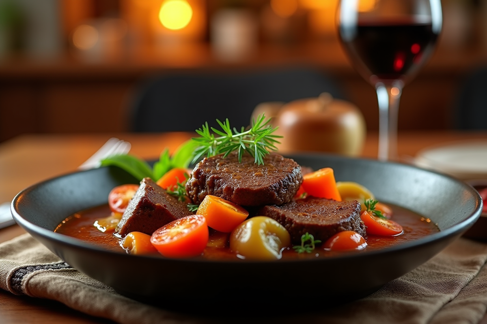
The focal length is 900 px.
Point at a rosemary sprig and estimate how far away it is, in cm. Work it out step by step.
Position in the image: (237, 140)
Opposite edges: (196, 142), (282, 136)
Span in pixels = sqrt((282 - 196)^2 + (142 - 136)^2) = 86 px
Real span ≈ 5.2 cm
Depth = focal length * real span / span in pixels = 900 * 5.2 / 86 = 54.4 cm
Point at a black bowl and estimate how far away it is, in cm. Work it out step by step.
Position in the image: (240, 273)
Opposite edges: (29, 232), (479, 215)
Span in pixels = sqrt((479 - 29)^2 + (232 - 215)^2) = 450 px
Real span ≈ 21.6 cm
Depth = focal length * real span / span in pixels = 900 * 21.6 / 450 = 43.2 cm
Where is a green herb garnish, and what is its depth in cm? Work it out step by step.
Position in the image: (158, 166)
Opposite edges: (100, 165), (192, 155)
Span in pixels = sqrt((192 - 100)^2 + (165 - 155)^2) = 93 px
Real span ≈ 6.3 cm
Depth = focal length * real span / span in pixels = 900 * 6.3 / 93 = 61.0 cm
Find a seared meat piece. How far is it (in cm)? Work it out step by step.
Position in the image: (245, 180)
Opposite edges: (188, 180), (302, 179)
Span in pixels = sqrt((302 - 188)^2 + (180 - 179)^2) = 114 px
Real span ≈ 6.4 cm
Depth = focal length * real span / span in pixels = 900 * 6.4 / 114 = 50.5 cm
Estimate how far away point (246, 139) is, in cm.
54.7
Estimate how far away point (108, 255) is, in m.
0.413
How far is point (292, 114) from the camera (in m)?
0.767
